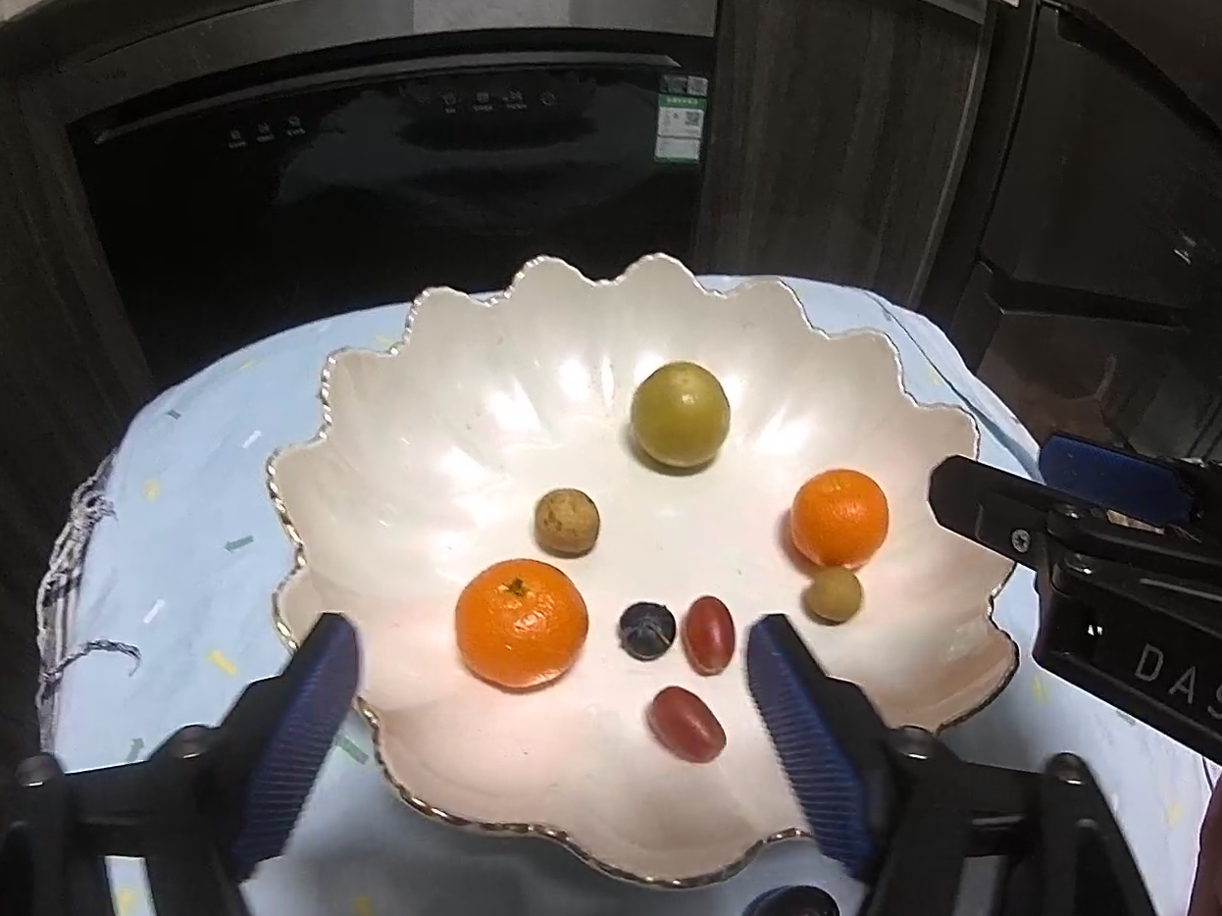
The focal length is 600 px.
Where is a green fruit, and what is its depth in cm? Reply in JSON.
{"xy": [678, 414], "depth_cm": 25.9}
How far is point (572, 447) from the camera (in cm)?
29.0
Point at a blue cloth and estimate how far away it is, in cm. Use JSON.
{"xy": [186, 581], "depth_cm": 23.4}
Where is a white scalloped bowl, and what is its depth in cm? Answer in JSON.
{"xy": [462, 384], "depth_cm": 28.0}
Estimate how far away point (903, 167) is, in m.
0.512
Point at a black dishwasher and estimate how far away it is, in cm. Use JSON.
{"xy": [403, 188], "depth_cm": 47.9}
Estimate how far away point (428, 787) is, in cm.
13.0
